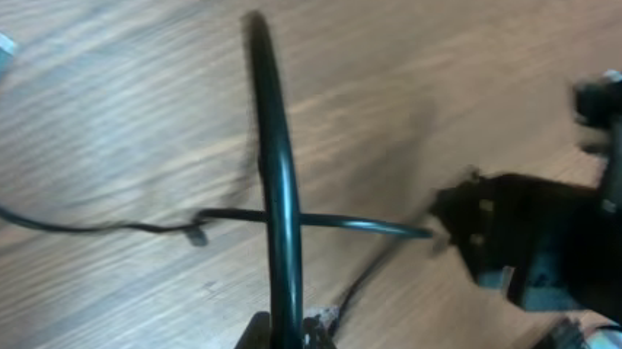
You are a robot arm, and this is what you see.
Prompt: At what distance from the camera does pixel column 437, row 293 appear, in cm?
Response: 49.1 centimetres.

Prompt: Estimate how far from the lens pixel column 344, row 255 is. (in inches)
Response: 17.0 inches.

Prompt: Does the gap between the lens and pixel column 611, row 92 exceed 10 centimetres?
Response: Yes.

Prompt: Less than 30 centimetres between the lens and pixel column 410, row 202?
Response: No.

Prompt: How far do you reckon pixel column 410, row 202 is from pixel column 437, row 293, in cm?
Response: 10.3 centimetres.

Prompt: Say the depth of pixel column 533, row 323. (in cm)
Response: 56.8 centimetres.

